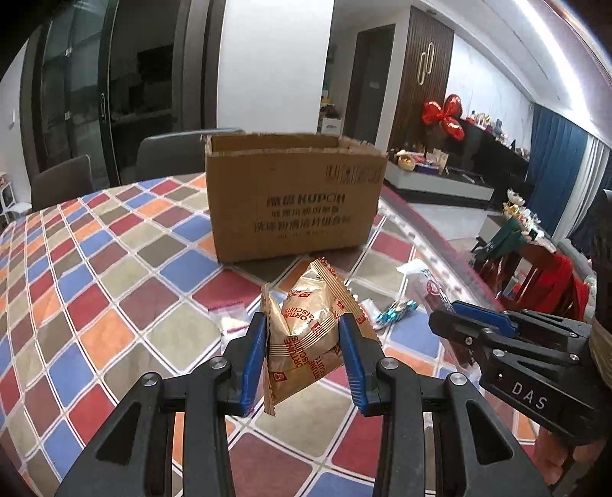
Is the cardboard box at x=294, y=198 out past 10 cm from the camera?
Yes.
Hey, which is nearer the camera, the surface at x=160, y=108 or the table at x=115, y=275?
The table at x=115, y=275 sits closer.
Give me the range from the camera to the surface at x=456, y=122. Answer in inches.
Close to 70.7 in.
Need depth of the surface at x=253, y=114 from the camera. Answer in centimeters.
About 110.3 cm from the camera.
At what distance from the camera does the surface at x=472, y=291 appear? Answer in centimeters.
The camera is 31.0 cm from the surface at x=472, y=291.
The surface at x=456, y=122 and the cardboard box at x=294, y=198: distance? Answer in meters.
Close to 2.645 m.
